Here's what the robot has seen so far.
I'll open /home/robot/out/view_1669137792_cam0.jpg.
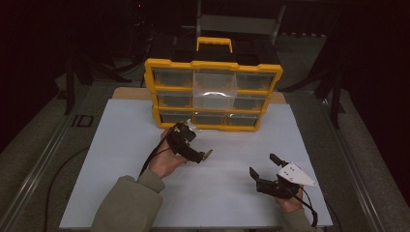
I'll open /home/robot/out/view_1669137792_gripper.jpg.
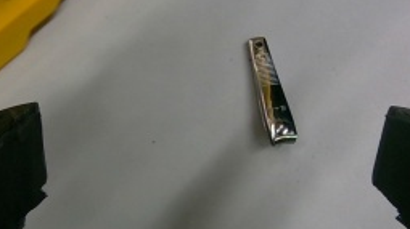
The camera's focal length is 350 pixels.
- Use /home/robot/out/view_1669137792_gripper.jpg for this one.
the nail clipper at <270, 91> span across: 1.2 cm
